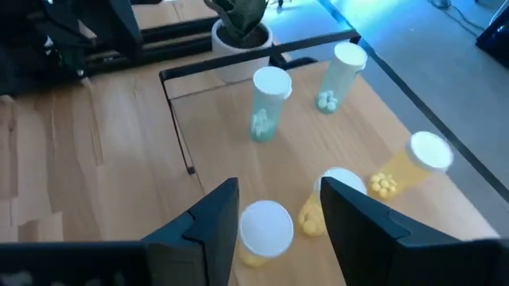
Question: In pixel coordinates with the origin at the top-left and y increasing downward, which has the smaller y value: the yellow medicine bottle at pixel [425, 158] or the white cap at pixel [266, 226]?
Answer: the yellow medicine bottle

Question: If a pointer landed on the yellow medicine bottle at pixel [425, 158] when it was meant for the white cap at pixel [266, 226], which direction would correct it, right or left?
Answer: left

Question: If the camera photo were rotated 360 degrees, which side of the yellow medicine bottle at pixel [425, 158] would the white cap at pixel [266, 226] appear on: right or left?
Answer: left

